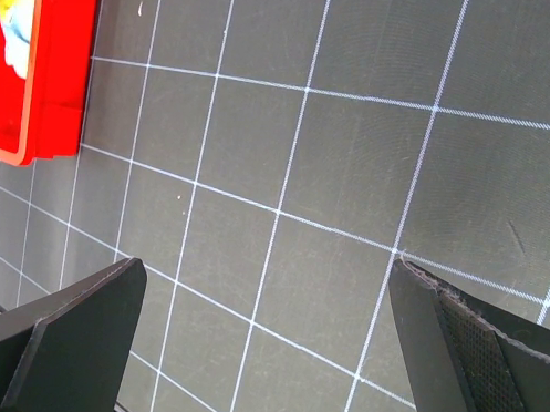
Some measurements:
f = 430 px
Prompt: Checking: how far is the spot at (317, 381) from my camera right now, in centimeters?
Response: 36.8 cm.

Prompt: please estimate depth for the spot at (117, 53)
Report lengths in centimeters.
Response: 51.0 cm.

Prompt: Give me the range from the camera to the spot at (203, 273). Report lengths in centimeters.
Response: 43.9 cm.

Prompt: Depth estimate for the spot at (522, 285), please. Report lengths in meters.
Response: 0.283 m.

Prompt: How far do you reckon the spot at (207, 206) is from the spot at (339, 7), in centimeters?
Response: 21.6 cm.

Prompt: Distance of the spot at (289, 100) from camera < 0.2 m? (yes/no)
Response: No.

